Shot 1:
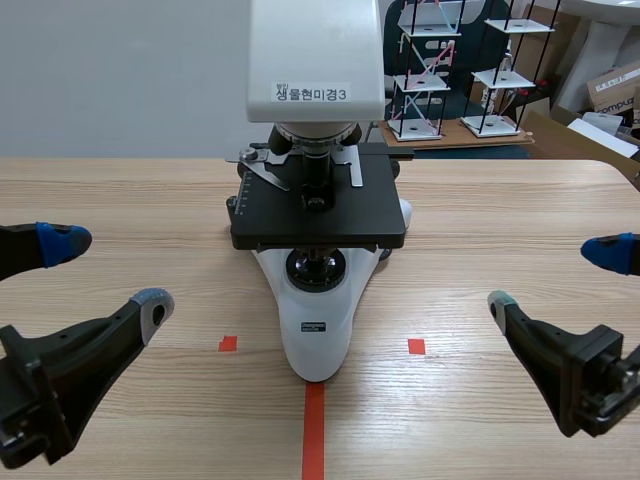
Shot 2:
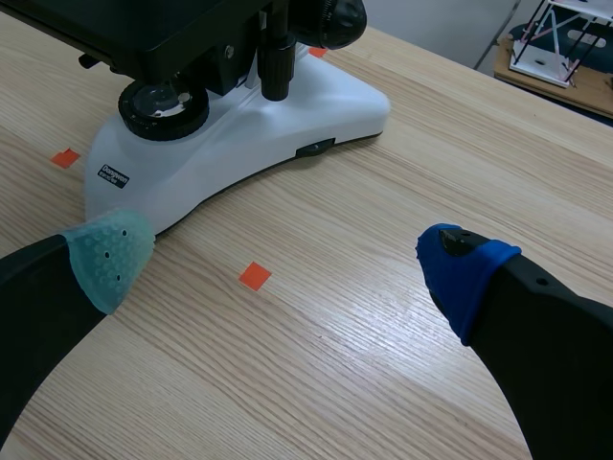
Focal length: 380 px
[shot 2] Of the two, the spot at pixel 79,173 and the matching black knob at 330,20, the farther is the spot at pixel 79,173.
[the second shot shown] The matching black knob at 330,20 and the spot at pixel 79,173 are 25.7 cm apart.
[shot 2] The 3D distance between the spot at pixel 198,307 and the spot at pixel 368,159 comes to 21.9 cm.
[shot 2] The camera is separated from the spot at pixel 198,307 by 28.6 cm.
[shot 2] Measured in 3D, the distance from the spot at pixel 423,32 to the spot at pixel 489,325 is 139.7 cm.
